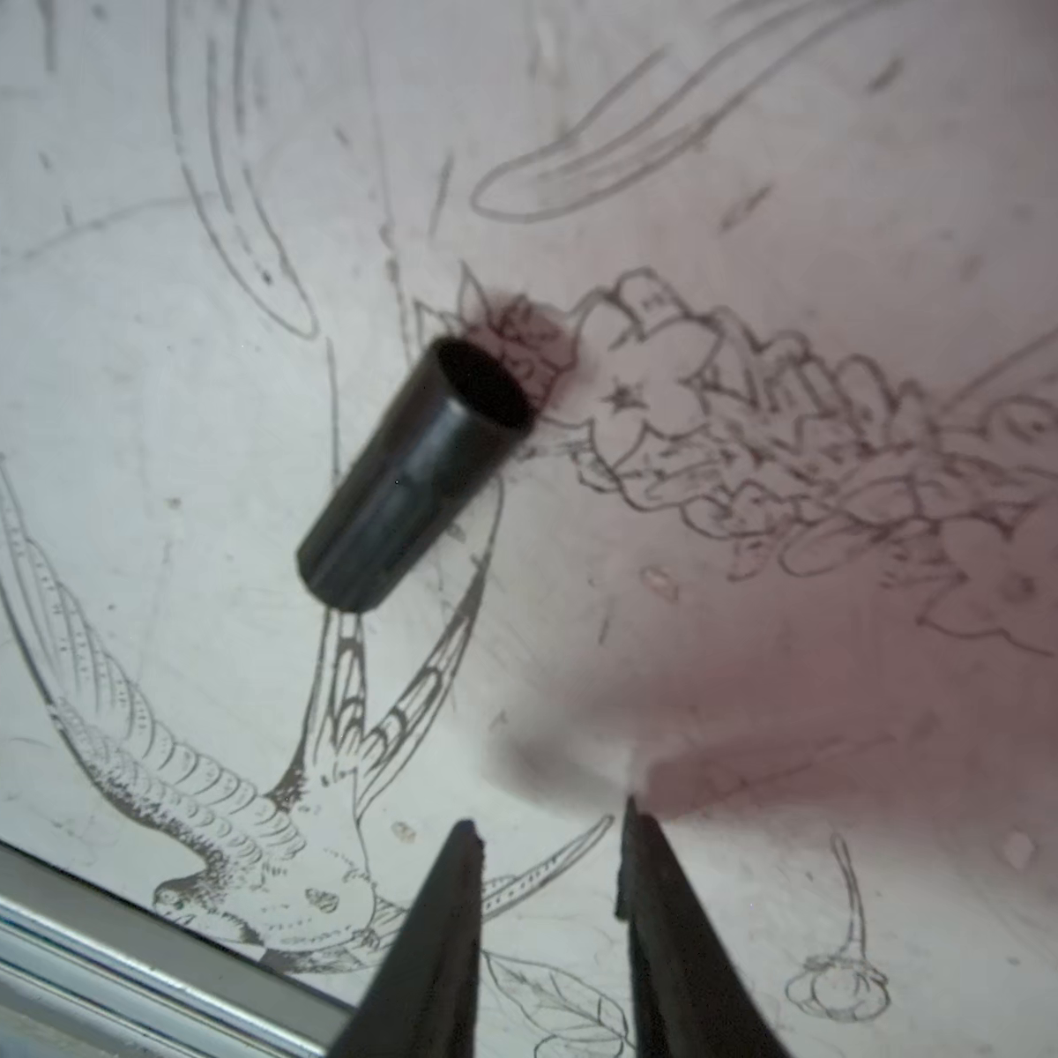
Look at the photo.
So how long's the black cap at <420, 477>? Measure in mm. Answer: Roughly 36mm.
How much distance separates the camera from the black cap at <420, 477>? Measure in mm. Answer: Roughly 64mm.
Grasp planning: width of the black cap at <420, 477>? Measure in mm. Answer: Roughly 13mm.
